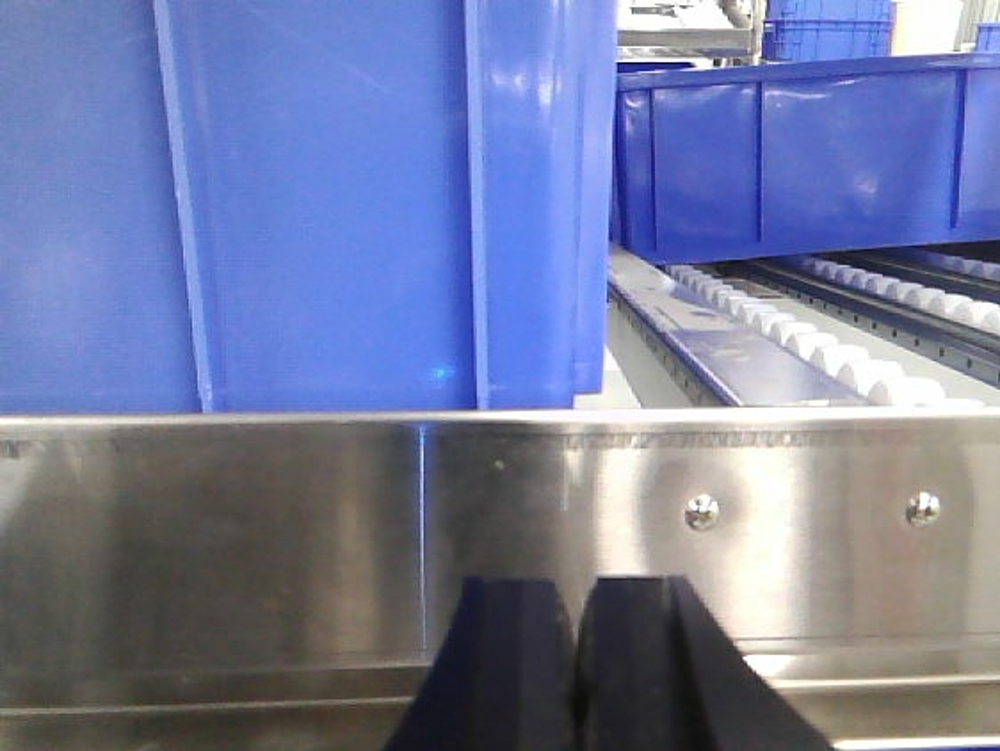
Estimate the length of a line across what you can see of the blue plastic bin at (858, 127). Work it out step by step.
True size ≈ 17.1 cm
Opposite edges: (854, 61), (867, 245)
Size in the image = √((867 − 854)² + (245 − 61)²) = 184 px
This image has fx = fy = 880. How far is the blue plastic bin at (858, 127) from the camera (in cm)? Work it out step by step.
Distance = focal length × true size ÷ size in the image = 880 × 17.1 ÷ 184 = 81.8 cm
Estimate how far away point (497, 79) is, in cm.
21.9
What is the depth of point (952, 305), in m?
0.582
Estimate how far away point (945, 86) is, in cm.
82.6
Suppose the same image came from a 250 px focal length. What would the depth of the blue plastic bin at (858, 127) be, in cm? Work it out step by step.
Distance = focal length × true size ÷ size in the image = 250 × 17.1 ÷ 184 = 23.2 cm
